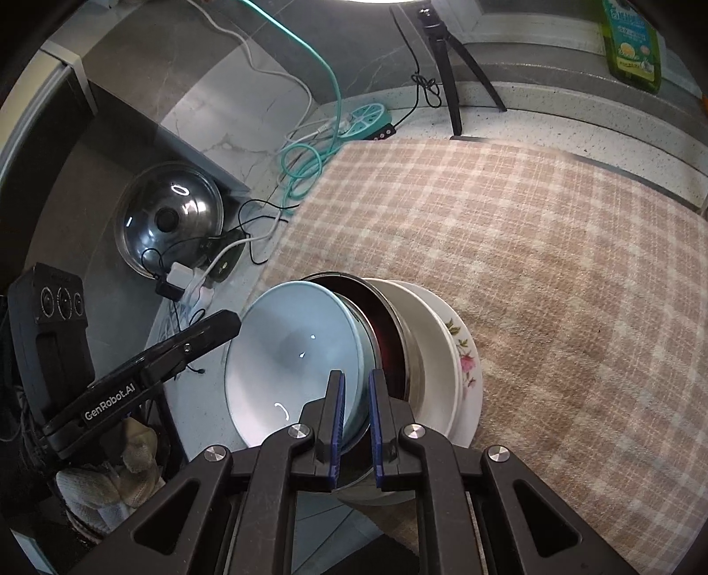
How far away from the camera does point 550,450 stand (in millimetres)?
146

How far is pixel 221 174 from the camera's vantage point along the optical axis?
0.52 m

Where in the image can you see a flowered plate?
(465, 358)

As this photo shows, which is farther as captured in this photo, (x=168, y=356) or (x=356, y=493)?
(x=356, y=493)

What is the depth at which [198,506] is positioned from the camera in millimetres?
43

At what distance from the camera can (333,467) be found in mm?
66

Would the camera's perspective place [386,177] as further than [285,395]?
Yes

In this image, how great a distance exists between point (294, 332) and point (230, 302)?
0.40 meters

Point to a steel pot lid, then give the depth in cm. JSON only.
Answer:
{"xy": [171, 221], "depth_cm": 51.1}

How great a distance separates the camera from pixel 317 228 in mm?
374

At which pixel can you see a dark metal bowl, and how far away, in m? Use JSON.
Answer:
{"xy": [385, 327], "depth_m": 0.142}

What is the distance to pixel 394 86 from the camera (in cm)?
40.1

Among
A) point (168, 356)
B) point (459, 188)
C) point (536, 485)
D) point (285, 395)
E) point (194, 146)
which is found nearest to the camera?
point (536, 485)

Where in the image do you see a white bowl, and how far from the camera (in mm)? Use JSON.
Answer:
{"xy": [425, 336], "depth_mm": 186}

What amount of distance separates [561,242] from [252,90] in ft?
2.11

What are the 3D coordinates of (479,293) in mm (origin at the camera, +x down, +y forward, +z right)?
(-13, 221, 108)

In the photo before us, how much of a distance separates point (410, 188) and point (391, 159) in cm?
8.1

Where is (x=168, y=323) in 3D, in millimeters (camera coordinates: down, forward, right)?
(44, 619, -509)

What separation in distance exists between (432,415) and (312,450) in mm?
110

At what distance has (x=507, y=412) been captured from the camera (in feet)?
0.58

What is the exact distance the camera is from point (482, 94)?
1.002ft
